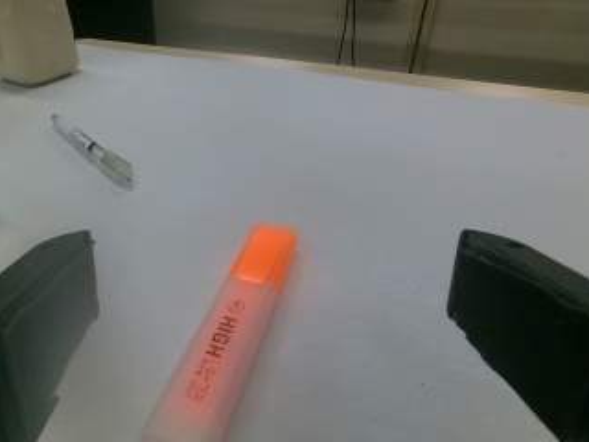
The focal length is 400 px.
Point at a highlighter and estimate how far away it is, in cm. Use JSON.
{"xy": [190, 418], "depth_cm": 13.0}
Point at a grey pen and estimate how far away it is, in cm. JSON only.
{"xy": [116, 166], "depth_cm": 27.1}
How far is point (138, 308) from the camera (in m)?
0.183
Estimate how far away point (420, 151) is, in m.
0.284
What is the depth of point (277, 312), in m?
0.178
